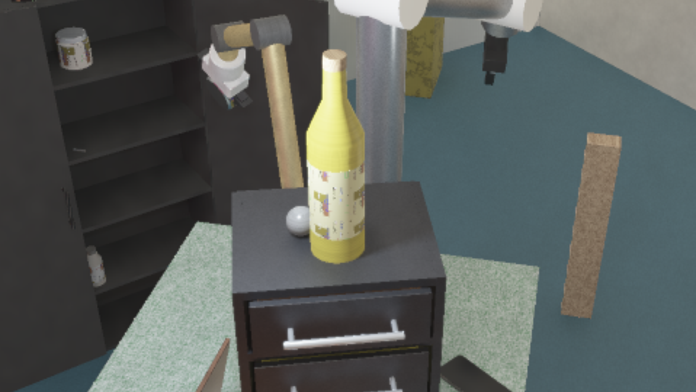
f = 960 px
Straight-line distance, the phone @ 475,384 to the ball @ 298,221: 1.9 ft.
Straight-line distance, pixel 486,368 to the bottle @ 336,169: 2.4 ft.
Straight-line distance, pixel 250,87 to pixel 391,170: 4.0 ft.
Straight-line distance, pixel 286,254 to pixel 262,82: 5.0 ft.
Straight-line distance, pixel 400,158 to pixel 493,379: 1.5 ft.
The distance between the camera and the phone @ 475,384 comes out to 5.8 ft.
